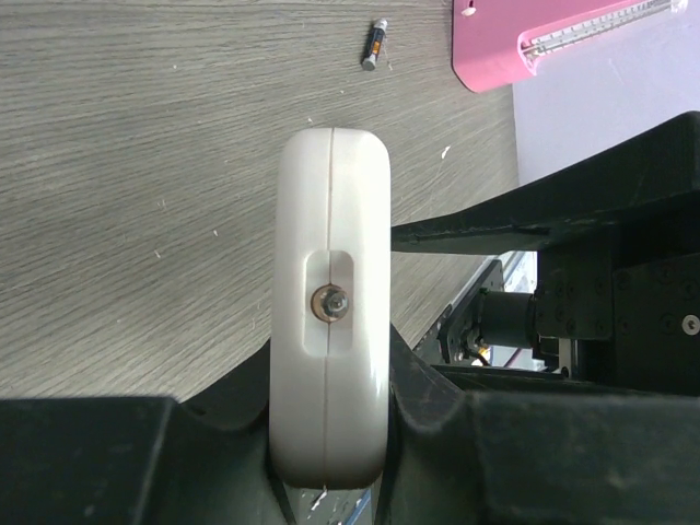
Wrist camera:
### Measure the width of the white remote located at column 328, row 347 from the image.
0.7 inches

